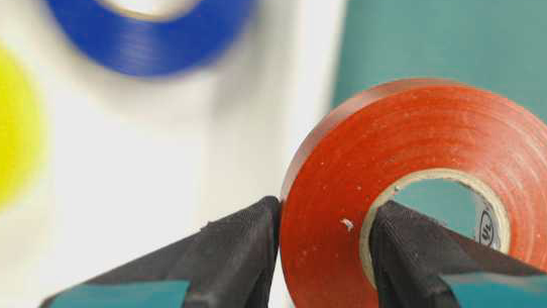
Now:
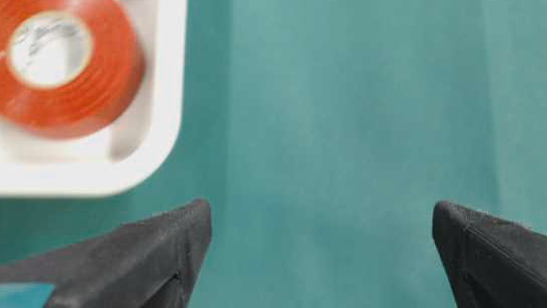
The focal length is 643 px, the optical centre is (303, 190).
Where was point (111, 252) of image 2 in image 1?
on the gripper
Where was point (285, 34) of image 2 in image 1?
hidden
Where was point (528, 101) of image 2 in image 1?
out of view
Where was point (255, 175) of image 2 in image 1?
out of view
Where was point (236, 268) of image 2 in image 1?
out of view
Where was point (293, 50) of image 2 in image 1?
hidden
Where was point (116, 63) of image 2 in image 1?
hidden
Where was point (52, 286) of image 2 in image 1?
on the gripper
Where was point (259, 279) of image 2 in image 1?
out of view
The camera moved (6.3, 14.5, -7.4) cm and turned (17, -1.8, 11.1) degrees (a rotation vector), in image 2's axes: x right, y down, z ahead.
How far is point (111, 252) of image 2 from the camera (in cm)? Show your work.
Same point in image 1: it moves with the camera, so can't triangulate
Estimated depth ≈ 11.8 cm
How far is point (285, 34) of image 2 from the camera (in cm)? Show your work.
Same point in image 1: hidden, so can't triangulate
Estimated depth ≈ 30.1 cm
